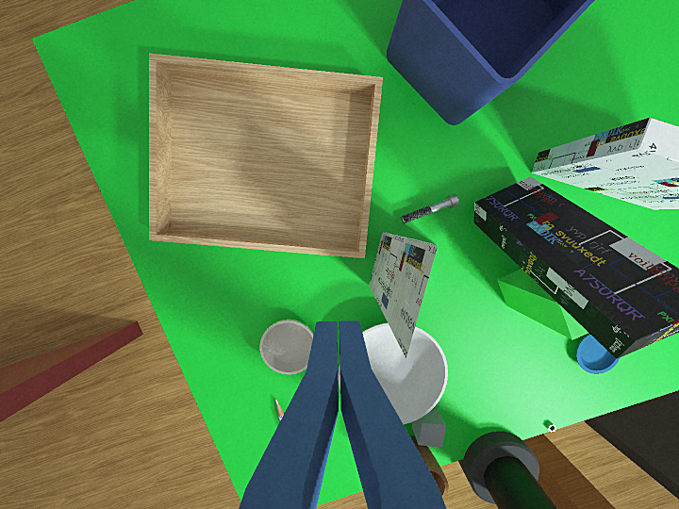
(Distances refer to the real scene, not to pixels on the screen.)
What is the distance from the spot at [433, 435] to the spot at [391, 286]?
~225 mm
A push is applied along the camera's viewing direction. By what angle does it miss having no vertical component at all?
~82°
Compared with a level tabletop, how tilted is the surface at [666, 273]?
~52°
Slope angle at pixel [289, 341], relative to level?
~0°
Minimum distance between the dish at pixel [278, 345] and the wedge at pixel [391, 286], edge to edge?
~85 mm
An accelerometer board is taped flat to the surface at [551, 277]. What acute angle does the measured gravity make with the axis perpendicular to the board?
~90°
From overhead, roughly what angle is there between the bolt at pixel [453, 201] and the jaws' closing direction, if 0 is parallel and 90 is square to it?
~20°
